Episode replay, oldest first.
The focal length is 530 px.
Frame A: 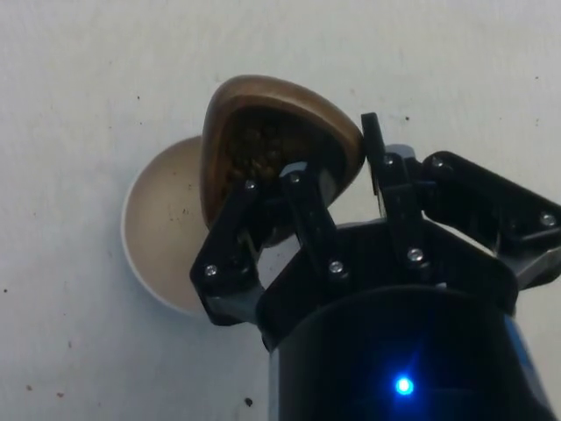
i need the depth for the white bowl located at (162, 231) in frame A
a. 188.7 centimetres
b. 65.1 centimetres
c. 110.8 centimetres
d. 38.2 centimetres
d.
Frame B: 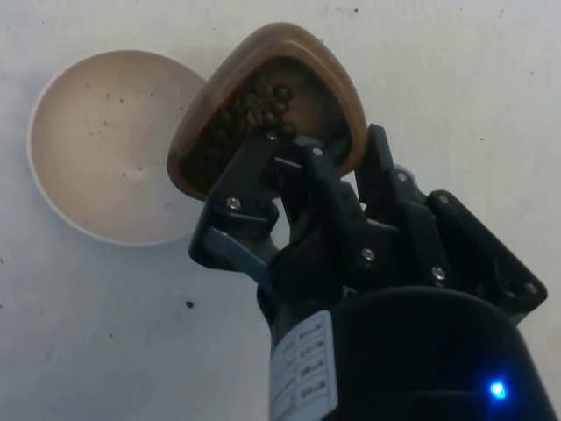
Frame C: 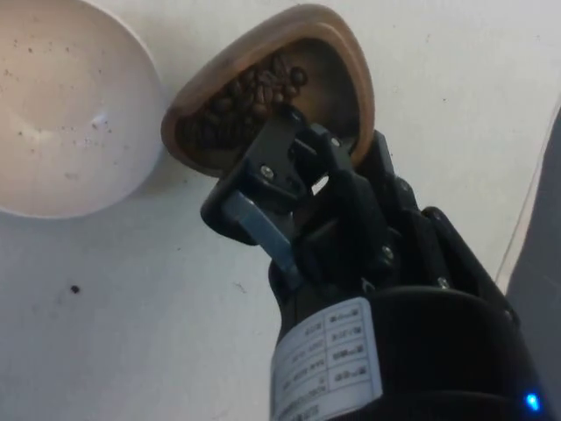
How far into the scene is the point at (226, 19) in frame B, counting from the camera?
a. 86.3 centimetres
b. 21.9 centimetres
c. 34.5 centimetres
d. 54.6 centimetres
c.
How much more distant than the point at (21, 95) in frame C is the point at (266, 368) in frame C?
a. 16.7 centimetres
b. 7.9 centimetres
a.
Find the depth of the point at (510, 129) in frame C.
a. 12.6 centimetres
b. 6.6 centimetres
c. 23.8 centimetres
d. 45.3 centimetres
d.
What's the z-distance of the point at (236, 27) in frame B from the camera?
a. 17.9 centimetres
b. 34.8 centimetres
b.
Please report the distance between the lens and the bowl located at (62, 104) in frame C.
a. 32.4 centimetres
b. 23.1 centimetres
a.
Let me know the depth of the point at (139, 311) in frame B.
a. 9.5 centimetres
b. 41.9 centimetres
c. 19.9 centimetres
b.
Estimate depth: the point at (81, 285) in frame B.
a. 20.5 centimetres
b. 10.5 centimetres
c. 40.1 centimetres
c.
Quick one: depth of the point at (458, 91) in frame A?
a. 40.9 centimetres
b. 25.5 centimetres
a.
